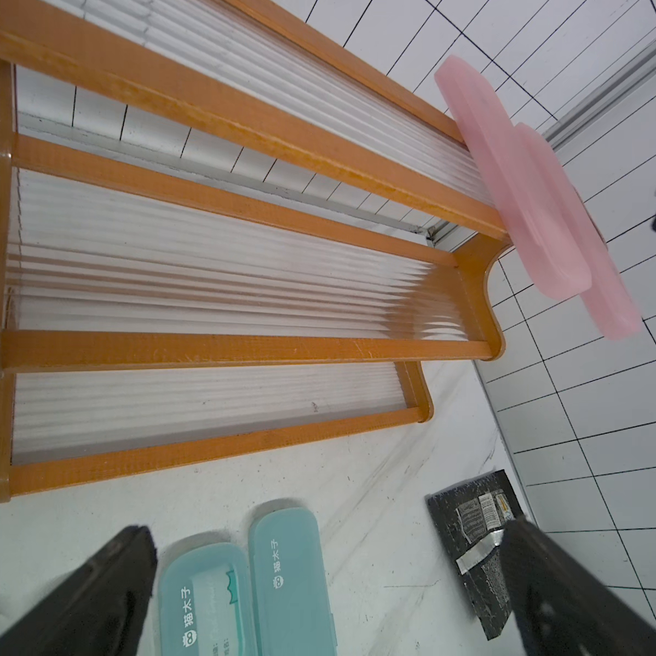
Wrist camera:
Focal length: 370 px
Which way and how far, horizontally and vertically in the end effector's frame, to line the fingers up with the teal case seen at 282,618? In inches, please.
1.1in left; 11.7in down

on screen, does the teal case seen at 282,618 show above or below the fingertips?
below

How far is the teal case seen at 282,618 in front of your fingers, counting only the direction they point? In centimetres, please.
13.1cm

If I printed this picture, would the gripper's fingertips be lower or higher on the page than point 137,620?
higher

